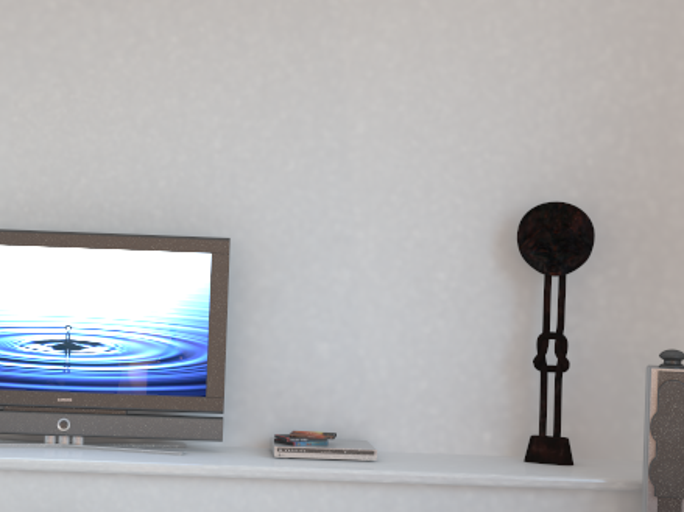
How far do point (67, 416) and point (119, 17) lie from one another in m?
1.78

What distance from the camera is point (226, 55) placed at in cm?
614

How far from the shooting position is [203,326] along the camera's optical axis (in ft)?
19.3

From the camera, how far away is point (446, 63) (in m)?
6.24

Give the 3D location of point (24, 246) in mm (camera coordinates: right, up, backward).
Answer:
(-1352, 40, -5797)

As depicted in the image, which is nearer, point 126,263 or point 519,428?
point 126,263

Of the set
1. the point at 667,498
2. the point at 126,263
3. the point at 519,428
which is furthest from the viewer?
the point at 519,428

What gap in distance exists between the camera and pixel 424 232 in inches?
245

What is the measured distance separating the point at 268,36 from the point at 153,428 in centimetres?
181

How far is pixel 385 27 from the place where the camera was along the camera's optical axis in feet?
20.4

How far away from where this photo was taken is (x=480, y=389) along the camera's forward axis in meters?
6.23

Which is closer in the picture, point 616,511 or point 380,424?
point 616,511

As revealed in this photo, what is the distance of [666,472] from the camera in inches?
210

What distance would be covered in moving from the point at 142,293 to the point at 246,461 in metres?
0.85

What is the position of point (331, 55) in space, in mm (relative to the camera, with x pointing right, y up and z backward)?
(-51, 898, -6189)

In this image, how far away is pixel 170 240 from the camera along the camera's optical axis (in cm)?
586

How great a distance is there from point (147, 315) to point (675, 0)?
276cm

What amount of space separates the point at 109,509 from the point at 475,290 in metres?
1.91

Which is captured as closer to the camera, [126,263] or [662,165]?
[126,263]

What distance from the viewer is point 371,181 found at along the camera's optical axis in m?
6.20

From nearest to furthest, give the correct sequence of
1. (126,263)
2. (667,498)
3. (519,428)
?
(667,498) → (126,263) → (519,428)

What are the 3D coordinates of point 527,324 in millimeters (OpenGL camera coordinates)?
(824, -307, -6259)

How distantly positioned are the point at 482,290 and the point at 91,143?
1.86 m
